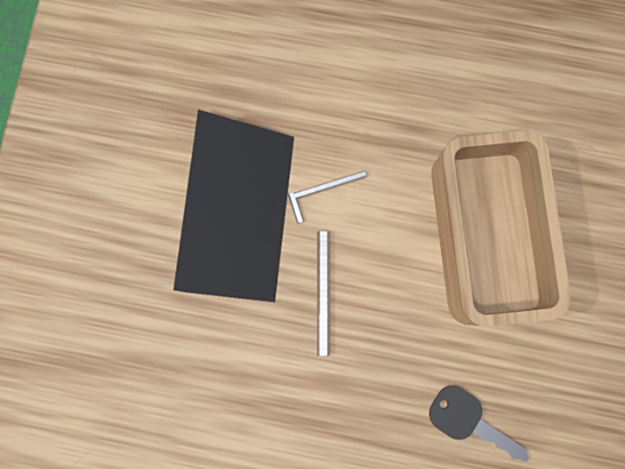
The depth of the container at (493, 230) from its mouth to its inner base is 25 millimetres.
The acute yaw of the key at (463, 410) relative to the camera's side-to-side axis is 33 deg.
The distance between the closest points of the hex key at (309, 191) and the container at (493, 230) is 32 millimetres.
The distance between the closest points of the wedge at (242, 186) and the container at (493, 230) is 69 millimetres.
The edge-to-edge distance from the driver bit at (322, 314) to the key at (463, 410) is 53 millimetres.
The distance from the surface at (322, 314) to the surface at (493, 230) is 92 millimetres.
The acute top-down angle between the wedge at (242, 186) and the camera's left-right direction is 84 deg.
